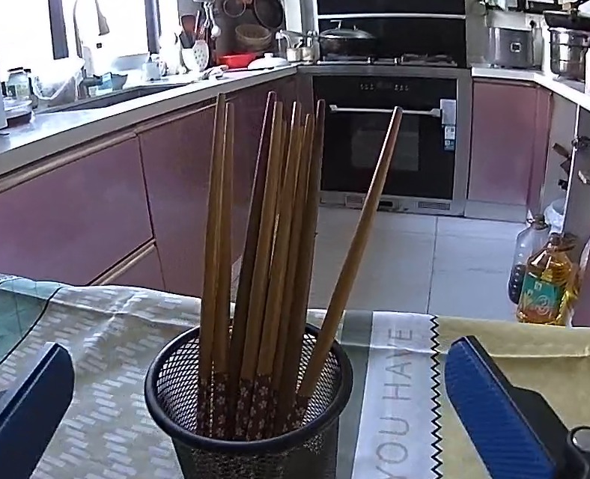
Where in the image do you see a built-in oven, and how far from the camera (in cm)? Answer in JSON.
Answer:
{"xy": [425, 153], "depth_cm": 227.3}

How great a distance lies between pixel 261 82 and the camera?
1.90m

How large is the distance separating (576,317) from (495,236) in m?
0.91

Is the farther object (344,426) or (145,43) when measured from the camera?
(145,43)

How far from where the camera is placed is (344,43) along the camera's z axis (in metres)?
2.33

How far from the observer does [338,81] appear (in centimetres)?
225.0

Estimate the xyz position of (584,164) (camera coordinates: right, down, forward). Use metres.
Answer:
(1.022, -0.248, 1.370)

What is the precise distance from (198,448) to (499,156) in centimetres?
232.2

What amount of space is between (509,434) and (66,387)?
10.2 cm

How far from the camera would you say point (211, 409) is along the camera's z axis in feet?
0.69

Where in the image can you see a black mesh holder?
[251, 450]

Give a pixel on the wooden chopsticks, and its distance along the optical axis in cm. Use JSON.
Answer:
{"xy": [262, 240], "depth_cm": 22.4}

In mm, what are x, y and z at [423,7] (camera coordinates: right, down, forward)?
(760, -1309, 2327)

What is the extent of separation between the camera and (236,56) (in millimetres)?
2325

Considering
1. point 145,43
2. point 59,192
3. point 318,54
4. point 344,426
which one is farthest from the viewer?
point 318,54

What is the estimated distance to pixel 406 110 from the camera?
220.6 centimetres

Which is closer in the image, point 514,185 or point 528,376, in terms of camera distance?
point 528,376

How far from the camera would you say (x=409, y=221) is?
234.5 centimetres

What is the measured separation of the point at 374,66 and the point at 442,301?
120.0 centimetres

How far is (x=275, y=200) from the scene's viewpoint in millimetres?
228
